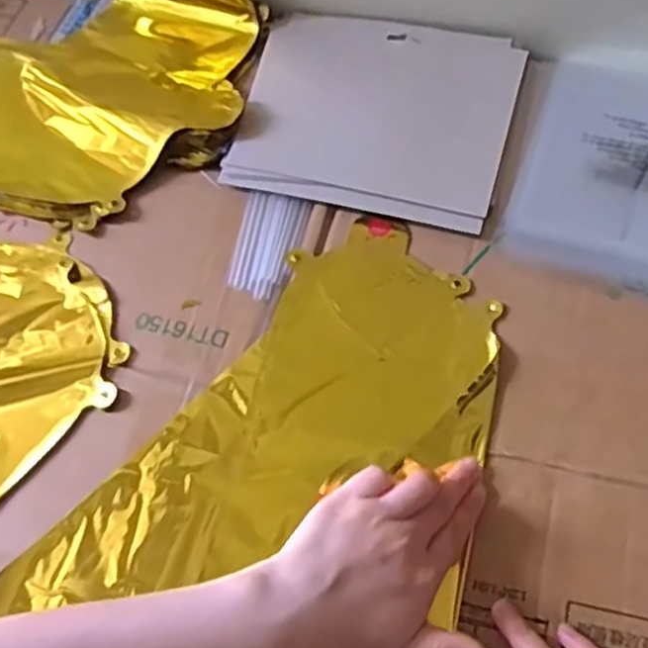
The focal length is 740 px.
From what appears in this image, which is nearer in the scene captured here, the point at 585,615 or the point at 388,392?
the point at 585,615

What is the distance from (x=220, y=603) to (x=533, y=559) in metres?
0.18

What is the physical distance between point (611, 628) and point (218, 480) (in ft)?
0.80

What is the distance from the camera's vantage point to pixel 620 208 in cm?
51.8

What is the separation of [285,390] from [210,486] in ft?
0.25

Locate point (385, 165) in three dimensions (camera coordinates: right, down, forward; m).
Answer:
(0.046, -0.117, 0.554)

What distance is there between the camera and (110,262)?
53.0 cm

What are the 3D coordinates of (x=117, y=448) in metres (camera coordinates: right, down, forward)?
(-0.128, 0.078, 0.461)

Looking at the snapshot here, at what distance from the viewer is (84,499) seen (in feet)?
1.47

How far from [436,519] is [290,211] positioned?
251 millimetres

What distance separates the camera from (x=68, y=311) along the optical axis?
1.662ft

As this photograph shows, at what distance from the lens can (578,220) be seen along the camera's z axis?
515 mm

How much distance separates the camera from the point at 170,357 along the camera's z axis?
1.615 feet

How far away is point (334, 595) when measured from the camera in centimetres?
35.3

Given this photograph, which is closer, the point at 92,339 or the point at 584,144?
the point at 92,339

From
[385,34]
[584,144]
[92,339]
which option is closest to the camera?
[92,339]

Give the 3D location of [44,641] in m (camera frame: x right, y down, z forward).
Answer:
(-0.130, 0.148, 0.341)

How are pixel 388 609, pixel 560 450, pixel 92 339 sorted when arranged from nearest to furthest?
pixel 388 609
pixel 560 450
pixel 92 339

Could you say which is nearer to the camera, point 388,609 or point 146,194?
point 388,609

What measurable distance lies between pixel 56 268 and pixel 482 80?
0.34 meters

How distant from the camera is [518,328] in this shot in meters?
0.48

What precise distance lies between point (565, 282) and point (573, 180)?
0.08 metres

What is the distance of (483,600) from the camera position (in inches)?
15.91
